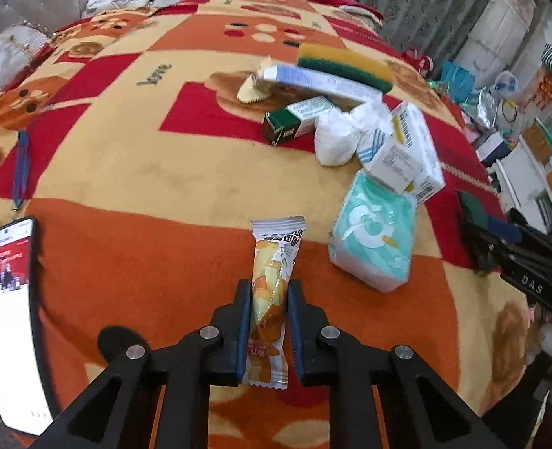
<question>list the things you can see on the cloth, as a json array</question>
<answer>["wrapped bar", "teal plastic-wrapped pack", "crumpled white tissue", "sponge", "small boxes", "phone"]</answer>
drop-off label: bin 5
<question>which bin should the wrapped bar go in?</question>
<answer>bin 5</answer>
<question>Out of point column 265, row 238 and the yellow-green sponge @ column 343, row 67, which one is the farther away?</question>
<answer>yellow-green sponge @ column 343, row 67</answer>
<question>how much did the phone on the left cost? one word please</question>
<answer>unknown</answer>
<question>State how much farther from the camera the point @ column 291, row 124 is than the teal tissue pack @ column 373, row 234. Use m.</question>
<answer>0.051</answer>
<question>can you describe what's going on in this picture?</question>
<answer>a black gripper is reaching over a patterned cloth in red, orange and tan, with a wrapped bar between its fingers. further back there's a cluster of small things, including a sponge, some boxes, a crumpled white tissue and a teal plastic-wrapped pack. a phone sits at the left edge and part of another black robot arm shows on the right.</answer>
